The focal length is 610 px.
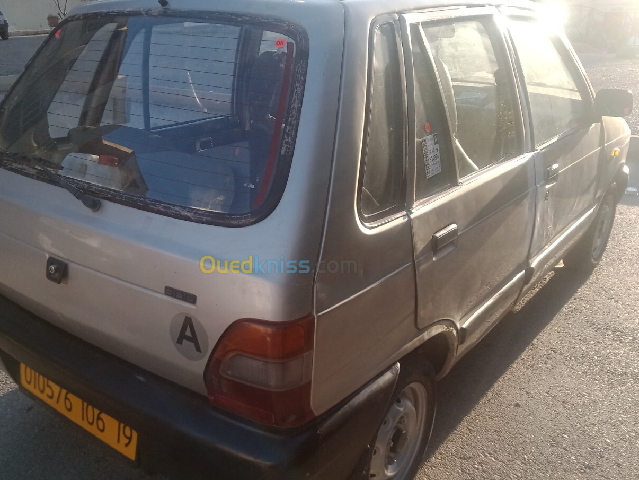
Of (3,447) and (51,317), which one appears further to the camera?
(3,447)

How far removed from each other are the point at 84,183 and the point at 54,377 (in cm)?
65

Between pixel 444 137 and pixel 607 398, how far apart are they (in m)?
1.74

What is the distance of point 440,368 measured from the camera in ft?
8.07

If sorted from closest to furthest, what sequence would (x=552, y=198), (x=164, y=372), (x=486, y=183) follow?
(x=164, y=372), (x=486, y=183), (x=552, y=198)

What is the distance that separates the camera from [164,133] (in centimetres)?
206

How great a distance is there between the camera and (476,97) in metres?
2.54

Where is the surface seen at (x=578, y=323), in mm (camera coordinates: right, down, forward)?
(1572, 512, 3832)

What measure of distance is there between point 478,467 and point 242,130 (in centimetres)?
173

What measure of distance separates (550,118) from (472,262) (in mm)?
1193

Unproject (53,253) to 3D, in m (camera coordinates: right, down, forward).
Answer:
(-0.87, 0.04, 1.95)

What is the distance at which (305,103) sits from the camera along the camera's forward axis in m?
1.69

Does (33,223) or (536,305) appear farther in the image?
(536,305)

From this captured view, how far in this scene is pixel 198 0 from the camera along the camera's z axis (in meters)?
2.02

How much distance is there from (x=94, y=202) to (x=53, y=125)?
0.59 m

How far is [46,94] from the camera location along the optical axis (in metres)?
2.31

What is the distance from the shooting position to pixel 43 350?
2001 millimetres

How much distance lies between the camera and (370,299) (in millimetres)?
1806

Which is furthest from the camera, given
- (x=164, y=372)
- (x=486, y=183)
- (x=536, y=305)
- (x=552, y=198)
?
(x=536, y=305)

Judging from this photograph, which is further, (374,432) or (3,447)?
(3,447)

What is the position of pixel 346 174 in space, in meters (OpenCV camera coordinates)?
(0.07, -0.18, 1.72)

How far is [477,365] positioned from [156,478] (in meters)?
1.80

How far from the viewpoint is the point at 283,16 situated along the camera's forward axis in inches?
71.3
